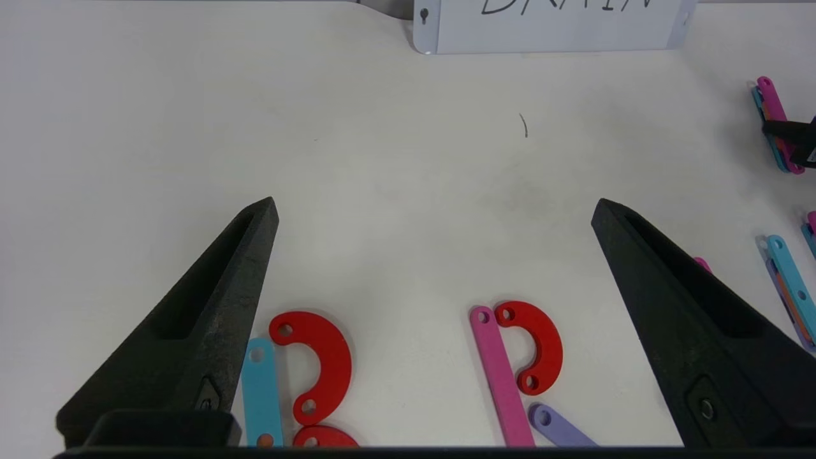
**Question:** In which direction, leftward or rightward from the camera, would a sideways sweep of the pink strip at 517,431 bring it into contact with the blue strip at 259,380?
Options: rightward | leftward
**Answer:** leftward

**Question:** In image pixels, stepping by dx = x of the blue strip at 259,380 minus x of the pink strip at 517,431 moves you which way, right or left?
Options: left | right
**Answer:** left

